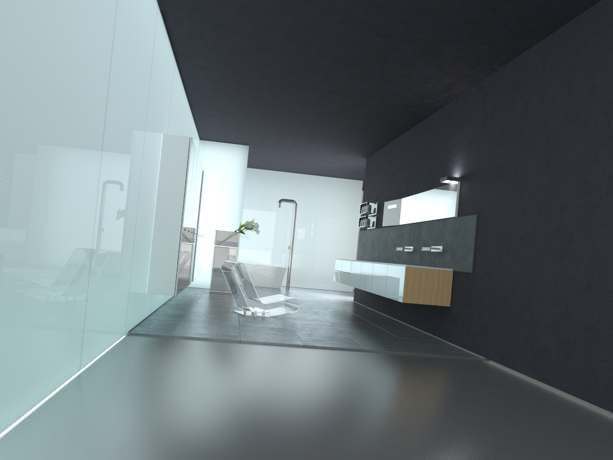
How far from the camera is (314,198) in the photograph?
18.3m

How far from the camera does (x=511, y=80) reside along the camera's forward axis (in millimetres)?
7001

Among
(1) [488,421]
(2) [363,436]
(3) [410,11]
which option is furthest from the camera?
(3) [410,11]

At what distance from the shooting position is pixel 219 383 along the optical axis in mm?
4435

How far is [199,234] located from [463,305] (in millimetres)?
5806

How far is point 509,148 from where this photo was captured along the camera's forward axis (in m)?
6.86

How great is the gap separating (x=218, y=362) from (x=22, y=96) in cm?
318

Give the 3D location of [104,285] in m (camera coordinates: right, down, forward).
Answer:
(-1.82, 0.50, 4.94)

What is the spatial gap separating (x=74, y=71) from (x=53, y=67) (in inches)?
16.1

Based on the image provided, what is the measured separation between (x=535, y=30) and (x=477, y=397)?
404 centimetres

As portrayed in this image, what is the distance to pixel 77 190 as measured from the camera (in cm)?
385

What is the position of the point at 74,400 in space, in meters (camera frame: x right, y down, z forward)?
(-1.54, 1.13, 3.61)

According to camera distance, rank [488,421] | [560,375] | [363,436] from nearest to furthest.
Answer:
[363,436] → [488,421] → [560,375]

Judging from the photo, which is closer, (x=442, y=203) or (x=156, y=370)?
(x=156, y=370)

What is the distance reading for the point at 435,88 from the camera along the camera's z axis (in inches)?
331

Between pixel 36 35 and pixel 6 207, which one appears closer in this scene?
pixel 6 207

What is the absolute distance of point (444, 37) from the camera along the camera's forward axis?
654 cm

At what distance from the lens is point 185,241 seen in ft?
26.9

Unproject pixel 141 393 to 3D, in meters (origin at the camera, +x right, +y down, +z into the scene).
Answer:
(-1.18, 1.18, 3.92)

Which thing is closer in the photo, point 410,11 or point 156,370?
point 156,370

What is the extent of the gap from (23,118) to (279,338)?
185 inches

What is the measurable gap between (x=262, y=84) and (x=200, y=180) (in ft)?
7.12

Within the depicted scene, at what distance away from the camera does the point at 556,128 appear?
19.3 ft
